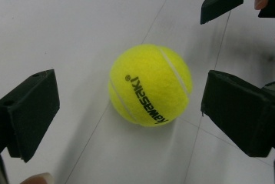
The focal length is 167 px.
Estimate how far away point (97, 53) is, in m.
0.183
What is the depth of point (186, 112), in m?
0.175
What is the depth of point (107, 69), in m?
0.178
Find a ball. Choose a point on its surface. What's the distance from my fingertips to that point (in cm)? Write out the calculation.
Where the fingertips would meet: at (127, 85), depth ~ 10.8 cm
Ball: at (149, 90), depth ~ 10.8 cm
Forward = object depth - fingertip depth = 10.8 - 10.8 = 0.0 cm
Right of the fingertips ~ 1.4 cm
Down from the fingertips ~ 0.3 cm
Distance = sqrt(forward**2 + right**2 + down**2) = sqrt(0.0**2 + 1.4**2 + 0.3**2) = 1.4 cm
